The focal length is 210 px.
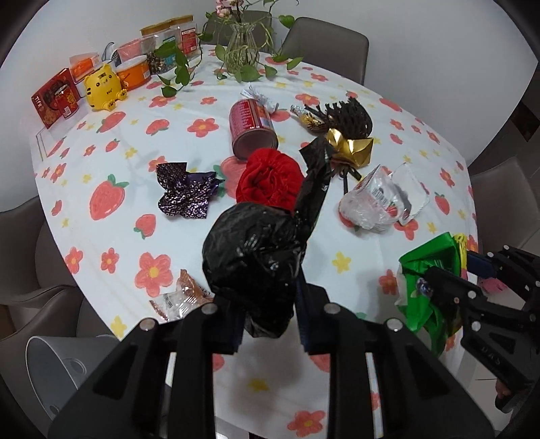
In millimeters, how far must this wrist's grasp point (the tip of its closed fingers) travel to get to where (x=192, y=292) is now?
93

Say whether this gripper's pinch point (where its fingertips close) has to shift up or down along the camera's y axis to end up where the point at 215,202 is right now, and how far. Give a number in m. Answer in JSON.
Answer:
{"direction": "up", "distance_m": 0.056}

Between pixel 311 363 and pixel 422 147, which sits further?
pixel 422 147

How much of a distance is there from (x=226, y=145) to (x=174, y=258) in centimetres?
19.4

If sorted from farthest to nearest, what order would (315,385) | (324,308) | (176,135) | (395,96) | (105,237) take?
(395,96), (176,135), (105,237), (315,385), (324,308)

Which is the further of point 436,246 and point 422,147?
point 422,147

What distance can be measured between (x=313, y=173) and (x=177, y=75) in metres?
0.437

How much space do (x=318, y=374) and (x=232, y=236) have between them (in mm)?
204

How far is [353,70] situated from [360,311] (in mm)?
1032

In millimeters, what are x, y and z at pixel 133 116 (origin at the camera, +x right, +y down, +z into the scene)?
(-311, -231, 347)

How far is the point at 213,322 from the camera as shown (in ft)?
0.241

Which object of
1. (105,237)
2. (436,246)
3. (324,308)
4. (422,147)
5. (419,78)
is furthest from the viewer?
(419,78)

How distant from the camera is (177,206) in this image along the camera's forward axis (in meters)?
0.234

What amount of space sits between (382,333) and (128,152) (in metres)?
0.415

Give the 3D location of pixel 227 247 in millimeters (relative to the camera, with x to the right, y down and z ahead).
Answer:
(-17, 11, 79)

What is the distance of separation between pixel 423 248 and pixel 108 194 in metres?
0.406

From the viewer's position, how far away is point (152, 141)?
0.311 m

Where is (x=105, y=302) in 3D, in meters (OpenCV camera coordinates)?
(-0.211, 0.106, 0.185)

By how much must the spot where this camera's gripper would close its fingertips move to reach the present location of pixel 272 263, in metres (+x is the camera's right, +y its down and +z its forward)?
(0.001, -0.016, -0.043)

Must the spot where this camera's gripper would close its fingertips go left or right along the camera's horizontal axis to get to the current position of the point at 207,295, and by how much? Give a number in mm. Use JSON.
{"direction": "left", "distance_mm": 67}

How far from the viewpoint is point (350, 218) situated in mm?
247

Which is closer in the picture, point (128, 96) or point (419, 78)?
point (128, 96)

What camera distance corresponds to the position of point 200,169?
0.288 metres

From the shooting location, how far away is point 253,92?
1.128 ft

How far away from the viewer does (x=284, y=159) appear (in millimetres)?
223

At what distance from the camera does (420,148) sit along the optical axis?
0.387m

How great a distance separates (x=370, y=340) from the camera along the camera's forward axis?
6.3 cm
